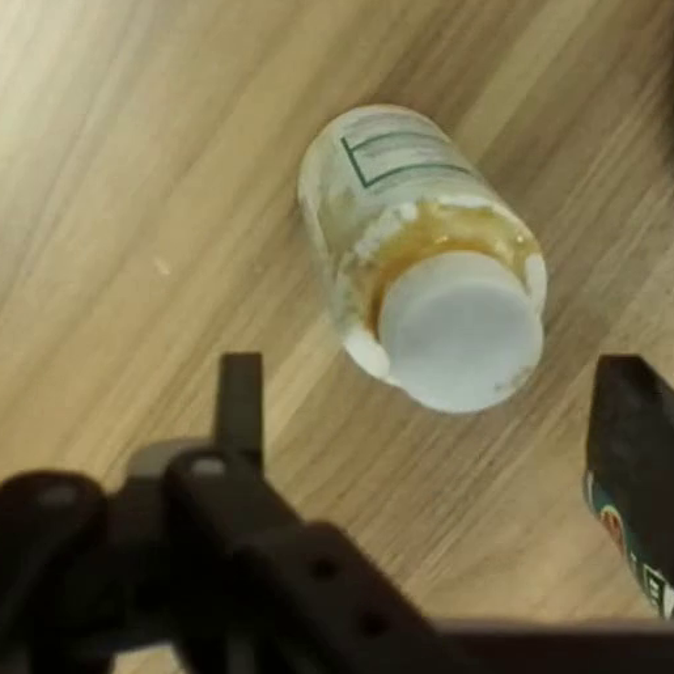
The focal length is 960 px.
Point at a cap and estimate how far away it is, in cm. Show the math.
Pixel: (465, 335)
Endpoints: (400, 274), (515, 389)
Span in pixels = sqrt((515 - 400)^2 + (389 - 274)^2) = 163 px
Physical span ≈ 2.8 cm
Distance from the camera = focal length * physical span / span in pixels = 960 * 2.8 / 163 = 16.5 cm
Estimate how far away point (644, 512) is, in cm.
14.5
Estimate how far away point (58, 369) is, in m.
0.27
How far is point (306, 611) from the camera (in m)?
0.09
